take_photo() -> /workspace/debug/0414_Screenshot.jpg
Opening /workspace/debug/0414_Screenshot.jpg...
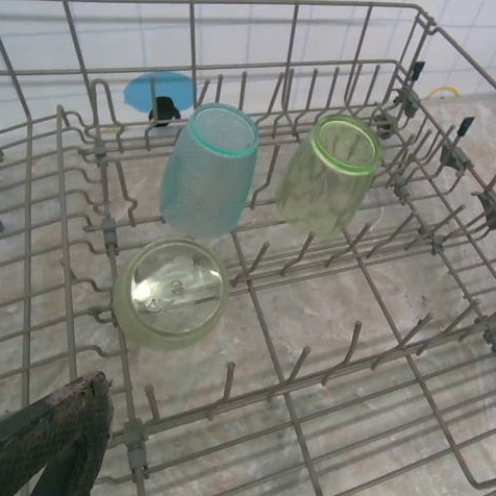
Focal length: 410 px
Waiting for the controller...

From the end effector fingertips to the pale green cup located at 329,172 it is 0.257 m.
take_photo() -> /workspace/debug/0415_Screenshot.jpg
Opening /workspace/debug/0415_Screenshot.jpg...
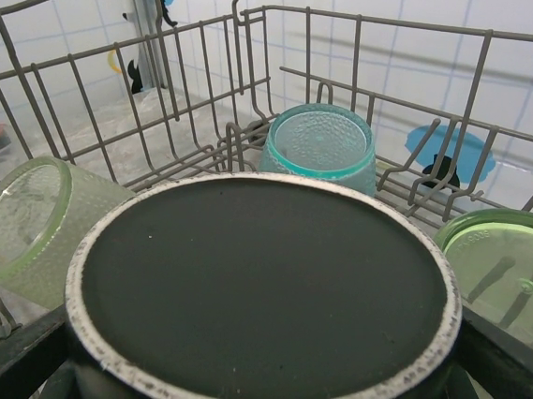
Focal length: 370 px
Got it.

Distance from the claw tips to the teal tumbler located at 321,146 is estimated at 0.105 m.
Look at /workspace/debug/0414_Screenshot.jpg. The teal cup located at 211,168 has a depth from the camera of 0.304 m.
